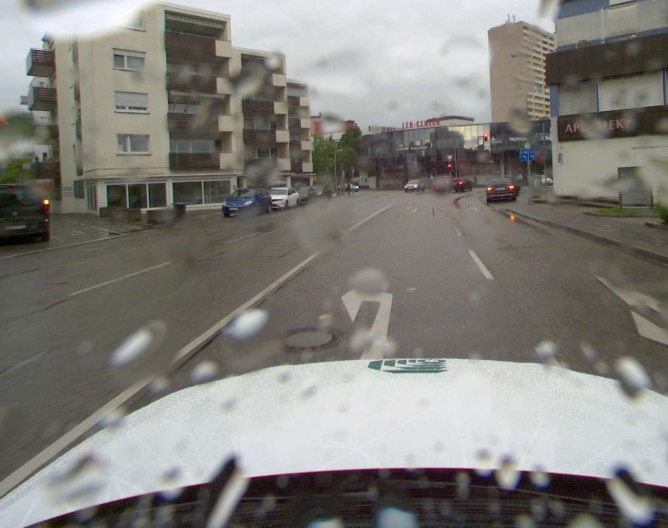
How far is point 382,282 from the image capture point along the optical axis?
23.6 feet

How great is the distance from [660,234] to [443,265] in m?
6.03

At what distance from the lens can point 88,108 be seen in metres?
32.2

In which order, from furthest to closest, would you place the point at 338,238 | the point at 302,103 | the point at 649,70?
1. the point at 302,103
2. the point at 649,70
3. the point at 338,238

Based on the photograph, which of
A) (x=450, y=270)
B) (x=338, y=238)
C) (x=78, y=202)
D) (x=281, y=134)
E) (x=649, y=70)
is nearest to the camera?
(x=450, y=270)

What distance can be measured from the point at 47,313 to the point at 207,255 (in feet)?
15.4

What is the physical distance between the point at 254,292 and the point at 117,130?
1162 inches

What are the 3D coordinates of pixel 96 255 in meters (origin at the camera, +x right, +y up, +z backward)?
(-6.11, 0.34, -13.65)

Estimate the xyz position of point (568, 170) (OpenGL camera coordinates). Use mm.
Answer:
(14585, 5562, -27599)

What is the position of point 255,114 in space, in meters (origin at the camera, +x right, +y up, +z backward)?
(-7.62, 14.53, -46.72)

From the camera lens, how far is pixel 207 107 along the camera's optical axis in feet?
121

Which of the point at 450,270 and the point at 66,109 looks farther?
the point at 66,109

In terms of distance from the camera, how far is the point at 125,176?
3245 centimetres

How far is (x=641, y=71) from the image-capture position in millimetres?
23768

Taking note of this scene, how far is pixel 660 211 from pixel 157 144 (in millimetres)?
30931

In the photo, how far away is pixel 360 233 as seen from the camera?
539 inches

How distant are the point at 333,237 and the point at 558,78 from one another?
22.1 metres

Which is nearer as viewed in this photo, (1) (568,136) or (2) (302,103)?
(1) (568,136)

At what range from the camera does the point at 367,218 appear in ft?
62.8

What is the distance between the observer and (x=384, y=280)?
724cm

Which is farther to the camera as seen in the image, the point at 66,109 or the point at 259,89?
the point at 259,89

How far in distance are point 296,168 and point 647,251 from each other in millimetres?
53474

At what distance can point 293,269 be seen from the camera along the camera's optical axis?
850 centimetres
